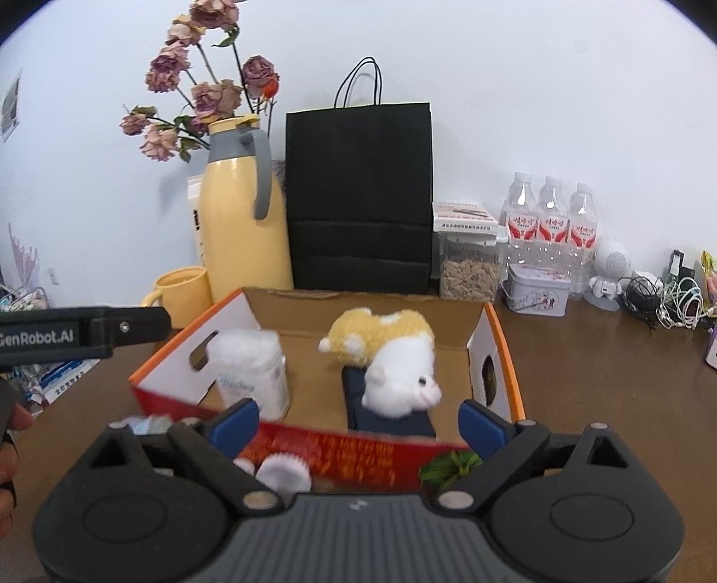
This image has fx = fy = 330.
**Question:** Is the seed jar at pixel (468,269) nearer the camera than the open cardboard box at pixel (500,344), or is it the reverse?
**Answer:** The open cardboard box.

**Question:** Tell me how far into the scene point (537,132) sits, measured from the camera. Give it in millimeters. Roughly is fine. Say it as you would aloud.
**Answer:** Four hundred seventy-nine millimetres.

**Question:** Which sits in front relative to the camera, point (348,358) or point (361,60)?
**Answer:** Point (348,358).

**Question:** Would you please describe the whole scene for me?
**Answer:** A dark gripper with blue pads reaches over a brown table, where an open cardboard box holds a plush toy and a white container. Behind the box are a yellow pitcher with dusky pink flowers, a black bag, a clear container of brown pieces and some plastic bottles. Tangled cables lie on the right, and a hand is partly visible at the left edge.

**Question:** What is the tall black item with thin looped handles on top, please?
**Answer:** A shopping bag.

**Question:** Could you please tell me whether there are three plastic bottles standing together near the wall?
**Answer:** Yes, there are three.

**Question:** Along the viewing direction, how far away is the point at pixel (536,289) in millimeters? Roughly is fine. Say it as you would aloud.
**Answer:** Four hundred eighty-six millimetres.

